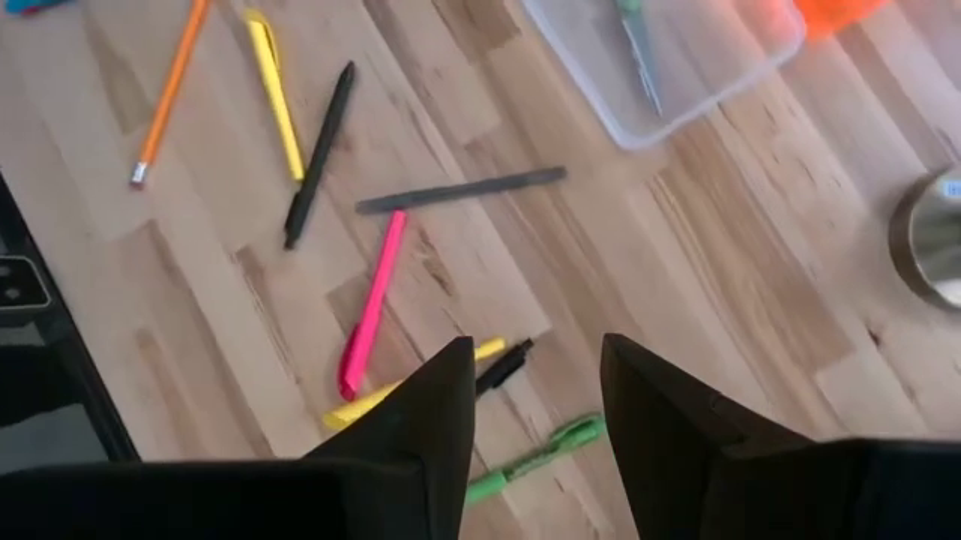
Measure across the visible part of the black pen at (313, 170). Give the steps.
True span ≈ 14.4 cm
Endpoints: (287, 248), (351, 62)
Span in the image = sqrt((351 - 287)^2 + (248 - 62)^2) = 197 px
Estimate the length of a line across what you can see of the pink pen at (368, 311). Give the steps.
True span ≈ 13.7 cm
Endpoints: (343, 397), (399, 211)
Span in the image = sqrt((399 - 343)^2 + (397 - 211)^2) = 194 px
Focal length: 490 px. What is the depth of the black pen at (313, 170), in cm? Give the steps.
Depth = focal length * true span / span in the image = 490 * 14.4 / 197 = 35.8 cm
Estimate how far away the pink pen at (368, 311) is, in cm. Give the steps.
Depth = focal length * true span / span in the image = 490 * 13.7 / 194 = 34.6 cm
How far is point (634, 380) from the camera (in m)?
0.082
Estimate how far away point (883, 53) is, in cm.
32.4
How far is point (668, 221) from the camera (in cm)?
33.3
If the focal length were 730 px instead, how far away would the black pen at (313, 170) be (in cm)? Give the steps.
Depth = focal length * true span / span in the image = 730 * 14.4 / 197 = 53.4 cm
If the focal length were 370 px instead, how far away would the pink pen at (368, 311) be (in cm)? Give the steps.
Depth = focal length * true span / span in the image = 370 * 13.7 / 194 = 26.1 cm
